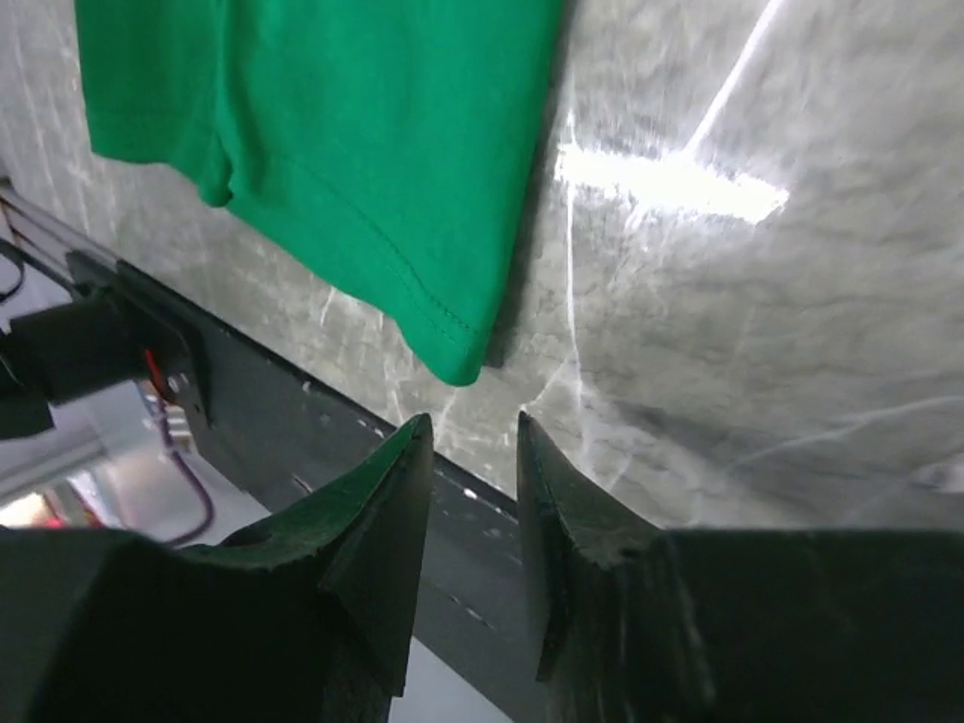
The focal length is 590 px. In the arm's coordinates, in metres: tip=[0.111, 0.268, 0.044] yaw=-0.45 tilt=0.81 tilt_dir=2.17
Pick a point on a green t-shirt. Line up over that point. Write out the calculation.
Green t-shirt: at (366, 128)
Where the gripper would land: (559, 378)
Error right in the picture: about -0.071 m
Error up in the picture: about 0.062 m
Picture right, in the arm's axes = (cos(yaw), sin(yaw)) = (cos(-0.45), sin(-0.45)) = (0.900, -0.435)
Picture up, in the arm's axes = (-sin(yaw), cos(yaw)) = (0.435, 0.900)
Move = error right * picture right + error up * picture up = -0.071 * (0.900, -0.435) + 0.062 * (0.435, 0.900) = (-0.037, 0.087) m
Target = tip + move = (0.111, 0.268) + (-0.037, 0.087) = (0.074, 0.355) m
Distance to move = sqrt((-0.037)^2 + 0.087^2) = 0.095 m
Lined up already (within 0.02 m)? 0.095 >= 0.02, so no
